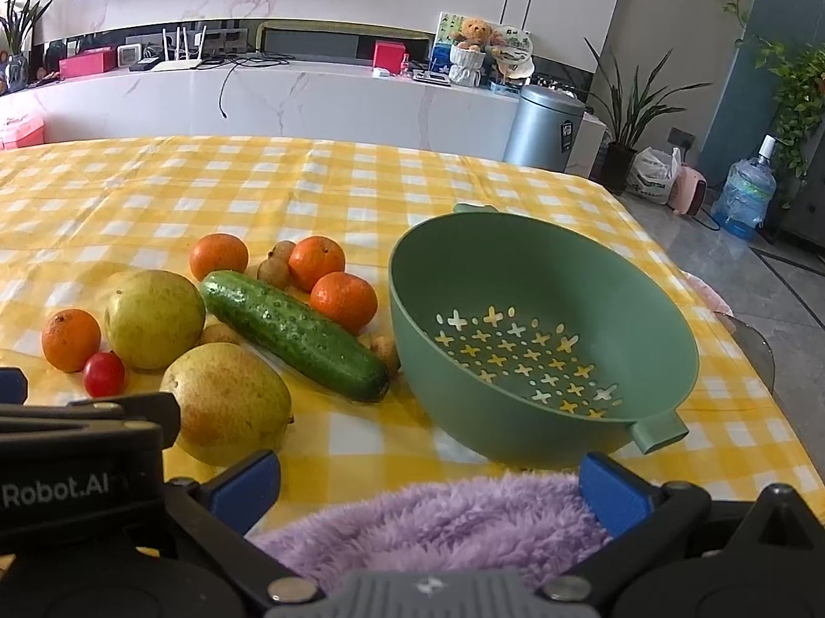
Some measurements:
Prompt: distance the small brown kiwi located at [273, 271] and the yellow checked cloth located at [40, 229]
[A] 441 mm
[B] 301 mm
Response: B

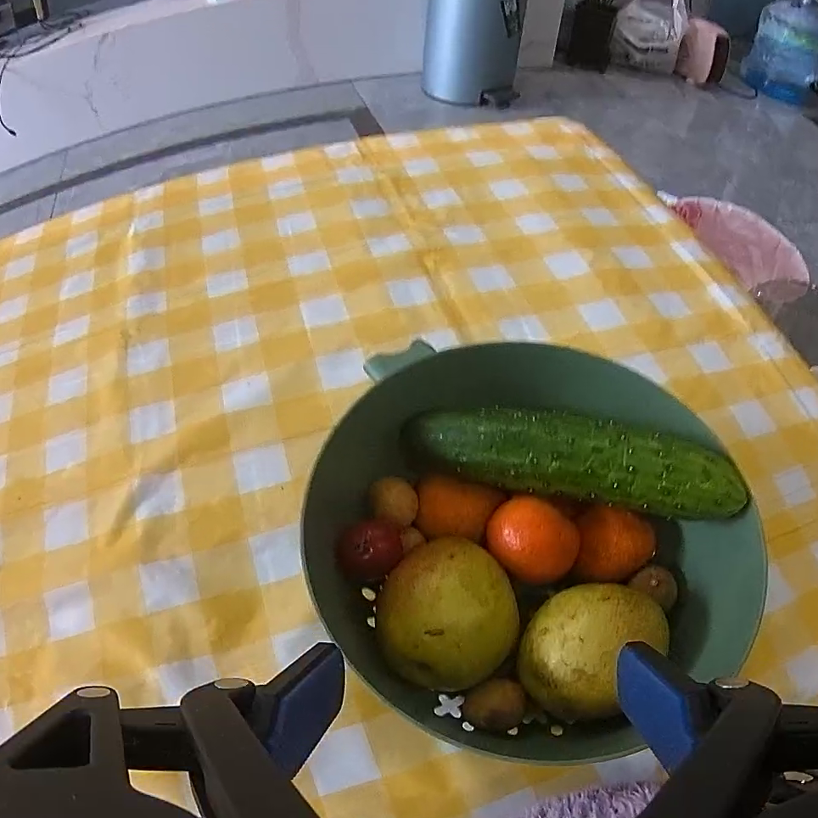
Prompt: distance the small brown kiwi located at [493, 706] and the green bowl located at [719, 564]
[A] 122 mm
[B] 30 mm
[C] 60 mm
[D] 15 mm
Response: A

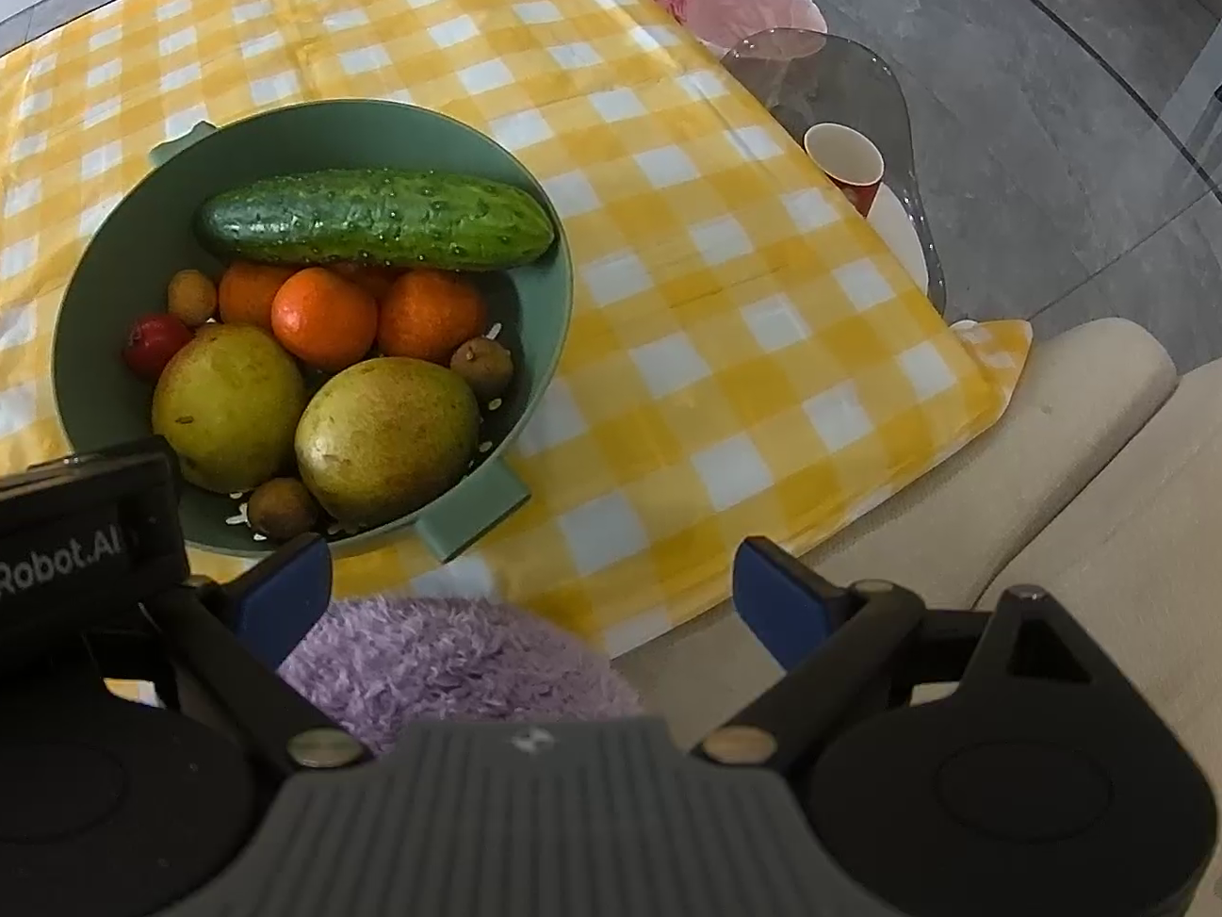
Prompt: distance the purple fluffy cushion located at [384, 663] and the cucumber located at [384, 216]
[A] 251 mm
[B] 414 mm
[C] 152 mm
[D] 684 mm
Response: C

